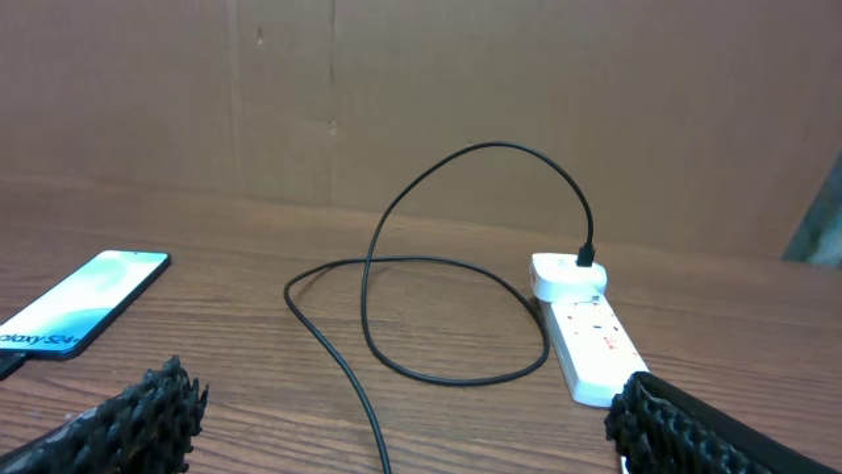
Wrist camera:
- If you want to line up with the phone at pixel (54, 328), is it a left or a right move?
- left
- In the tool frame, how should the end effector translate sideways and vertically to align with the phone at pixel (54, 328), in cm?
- 30.2 cm to the left / 14.5 cm down
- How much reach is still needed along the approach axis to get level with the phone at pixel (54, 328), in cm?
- 21.3 cm
